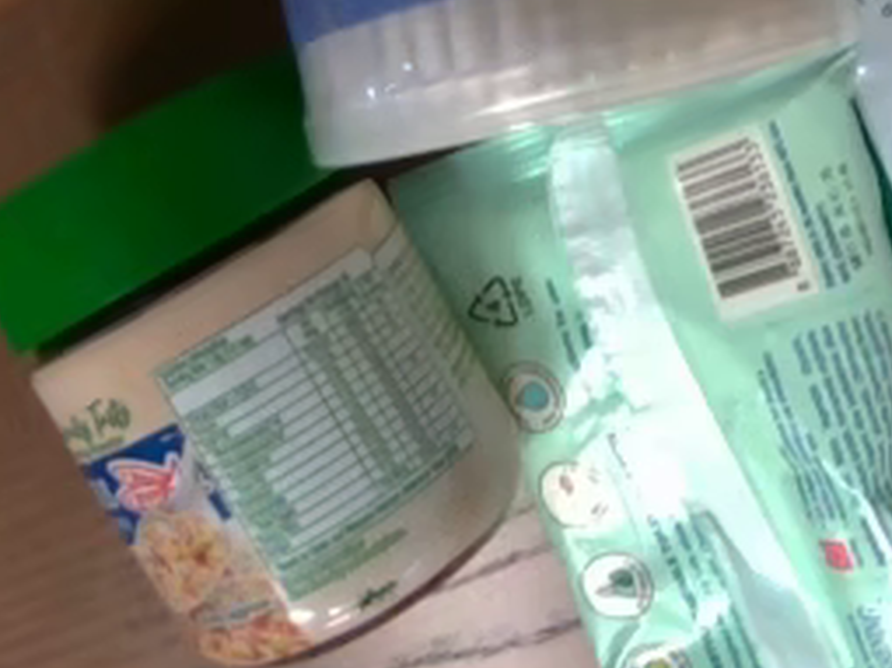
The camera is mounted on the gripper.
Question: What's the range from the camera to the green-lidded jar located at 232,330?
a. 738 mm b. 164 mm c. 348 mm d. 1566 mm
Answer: b

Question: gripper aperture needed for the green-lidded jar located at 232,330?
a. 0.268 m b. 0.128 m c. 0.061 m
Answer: c

